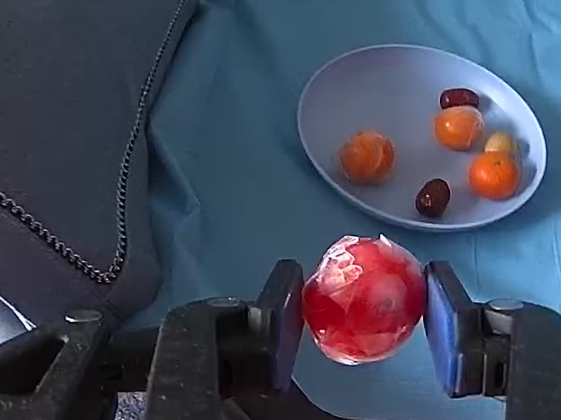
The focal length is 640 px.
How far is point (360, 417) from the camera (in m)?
0.35
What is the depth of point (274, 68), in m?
0.56
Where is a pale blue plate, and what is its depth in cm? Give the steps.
Position in the image: (386, 89)
Opposite edges: (299, 111), (545, 165)
Apparent size = √((545 - 299)² + (165 - 111)²) = 252 px
Actual size ≈ 20.1 cm
Distance = focal length · actual size / apparent size = 640 · 20.1 / 252 = 51.0 cm
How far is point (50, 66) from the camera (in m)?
0.33
